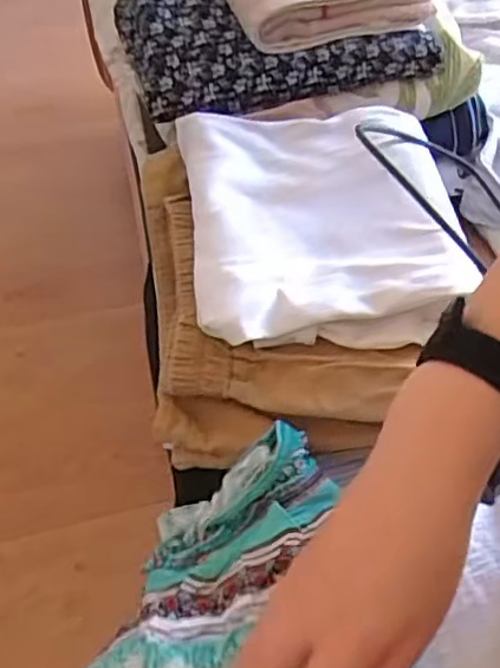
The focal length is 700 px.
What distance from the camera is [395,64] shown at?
560mm

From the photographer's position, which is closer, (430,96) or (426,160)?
(426,160)

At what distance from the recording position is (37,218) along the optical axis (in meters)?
1.44

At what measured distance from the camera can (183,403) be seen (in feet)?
1.52

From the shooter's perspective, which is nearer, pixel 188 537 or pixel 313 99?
pixel 188 537

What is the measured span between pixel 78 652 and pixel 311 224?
2.207 ft

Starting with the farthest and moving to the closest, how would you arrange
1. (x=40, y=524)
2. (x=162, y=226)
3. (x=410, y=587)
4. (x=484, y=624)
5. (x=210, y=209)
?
(x=40, y=524) > (x=162, y=226) > (x=210, y=209) > (x=484, y=624) > (x=410, y=587)

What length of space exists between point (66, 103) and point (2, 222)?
1.406 ft

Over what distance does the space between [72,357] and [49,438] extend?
152mm

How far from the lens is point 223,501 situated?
424mm

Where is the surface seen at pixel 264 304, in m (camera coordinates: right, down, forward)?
(0.010, -0.019, 0.443)

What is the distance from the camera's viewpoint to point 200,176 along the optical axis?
50.0 cm

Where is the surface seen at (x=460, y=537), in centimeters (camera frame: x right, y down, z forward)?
(9.0, 8.7, 29.2)

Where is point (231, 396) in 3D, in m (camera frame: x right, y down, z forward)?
(-0.010, 0.039, 0.446)

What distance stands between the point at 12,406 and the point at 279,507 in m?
0.83

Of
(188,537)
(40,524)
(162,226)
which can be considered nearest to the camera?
(188,537)

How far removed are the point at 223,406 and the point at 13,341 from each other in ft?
2.70

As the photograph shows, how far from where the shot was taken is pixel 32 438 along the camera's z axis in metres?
1.11

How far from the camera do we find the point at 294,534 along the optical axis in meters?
0.40

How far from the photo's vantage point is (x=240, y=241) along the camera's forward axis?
1.524ft

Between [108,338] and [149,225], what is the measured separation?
2.254 feet

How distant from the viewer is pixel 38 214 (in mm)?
1442

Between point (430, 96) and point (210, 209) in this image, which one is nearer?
point (210, 209)
